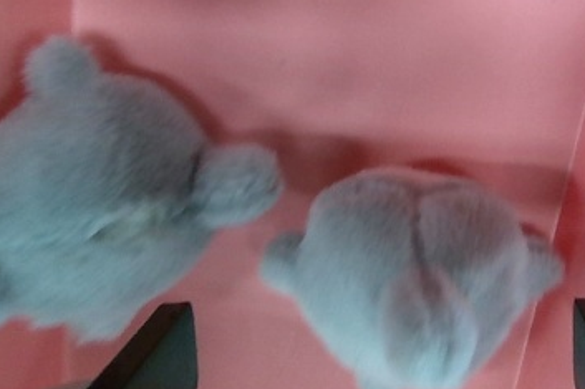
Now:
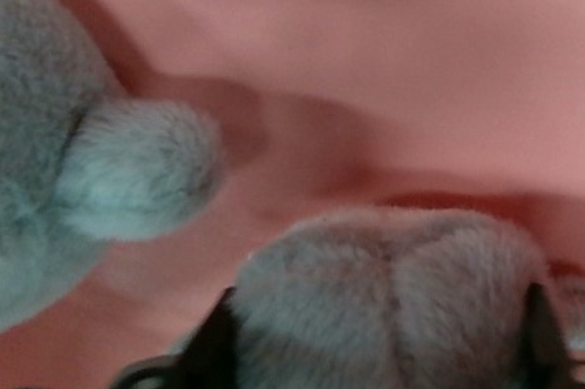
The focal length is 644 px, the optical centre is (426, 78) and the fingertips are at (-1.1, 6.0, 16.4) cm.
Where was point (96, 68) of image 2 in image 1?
[198, 130]
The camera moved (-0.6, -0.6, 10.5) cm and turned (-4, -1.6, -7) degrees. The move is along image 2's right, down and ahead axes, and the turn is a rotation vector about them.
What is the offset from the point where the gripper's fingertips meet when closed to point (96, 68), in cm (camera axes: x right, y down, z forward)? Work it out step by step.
Match in image 1: (198, 130)
Lens distortion: small
With the camera's turn undone = (198, 130) rotated by (4, 1.6, 7) degrees = (217, 58)
Disparity in x = 217 - 96 = 121 px
Pixels from centre = 217 - 426 = -209 px
Depth = (focal length * move right - pixels from centre * move ahead) / disparity = (644 * (-0.6) - (-209) * 10.5) / 121 = (-386.4 - (-2194.5)) / 121 = 1808.1 / 121 = 14.9 cm
Right of the camera = (x - centre x) * depth / focal length = (96 - 426) * 14.9 / 644 = -7.6 cm
Down from the camera = (y - centre y) * depth / focal length = (68 - 78) * 14.9 / 644 = -0.2 cm
From the fingertips = (right, down, depth) - fingertips = (-7.6, -0.2, 14.9) - (-1.1, 6.0, 16.4) = (-6.5, -6.2, -1.5) cm
Between the fingers? no
